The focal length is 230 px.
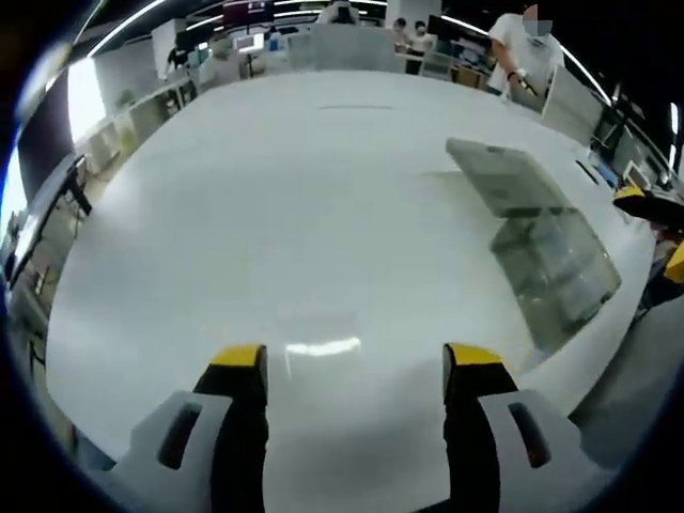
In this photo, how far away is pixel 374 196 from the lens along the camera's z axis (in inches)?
8.90

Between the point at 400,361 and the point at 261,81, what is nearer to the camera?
the point at 400,361

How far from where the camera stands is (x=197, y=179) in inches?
9.66

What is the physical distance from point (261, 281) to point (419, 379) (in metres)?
0.13

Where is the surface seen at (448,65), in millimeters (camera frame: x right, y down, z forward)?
(1281, -2423, 2058)

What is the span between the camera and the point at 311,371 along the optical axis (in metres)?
0.13

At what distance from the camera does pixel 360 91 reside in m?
0.50

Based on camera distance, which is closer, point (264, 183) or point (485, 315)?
point (485, 315)

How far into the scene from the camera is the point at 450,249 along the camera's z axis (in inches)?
7.40

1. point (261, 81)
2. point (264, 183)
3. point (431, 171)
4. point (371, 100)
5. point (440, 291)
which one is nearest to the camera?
point (440, 291)

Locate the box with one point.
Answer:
(555, 262)

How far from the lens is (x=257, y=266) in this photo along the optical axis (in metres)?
0.17

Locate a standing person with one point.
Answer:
(523, 59)

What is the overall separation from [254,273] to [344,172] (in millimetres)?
151

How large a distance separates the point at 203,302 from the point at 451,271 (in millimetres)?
201

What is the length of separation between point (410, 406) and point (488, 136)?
50.3 cm

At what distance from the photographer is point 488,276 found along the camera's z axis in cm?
17.2

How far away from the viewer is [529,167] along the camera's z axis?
237mm

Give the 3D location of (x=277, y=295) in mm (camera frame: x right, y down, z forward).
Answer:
(-54, 34, 157)
